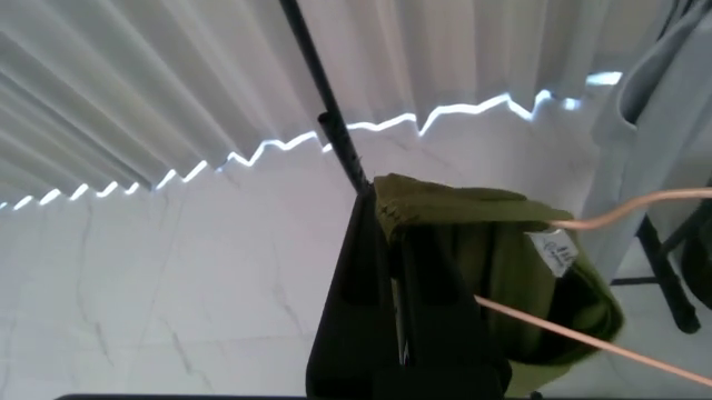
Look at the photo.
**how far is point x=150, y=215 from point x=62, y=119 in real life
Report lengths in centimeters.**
Best guess: 50 centimeters.

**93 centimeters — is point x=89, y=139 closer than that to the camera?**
no

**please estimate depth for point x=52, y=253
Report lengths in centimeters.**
Looks like 168 centimeters.

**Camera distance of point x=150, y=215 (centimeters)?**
Depth: 164 centimeters.

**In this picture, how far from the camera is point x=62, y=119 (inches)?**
Depth: 54 inches.

